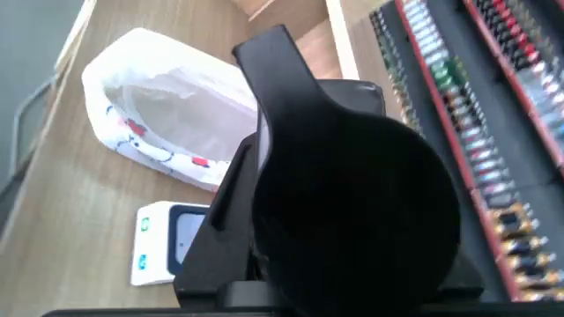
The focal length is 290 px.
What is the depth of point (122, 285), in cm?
33.3
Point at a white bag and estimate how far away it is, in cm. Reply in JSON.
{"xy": [171, 102], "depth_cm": 48.3}
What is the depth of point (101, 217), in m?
0.34
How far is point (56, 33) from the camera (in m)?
1.09
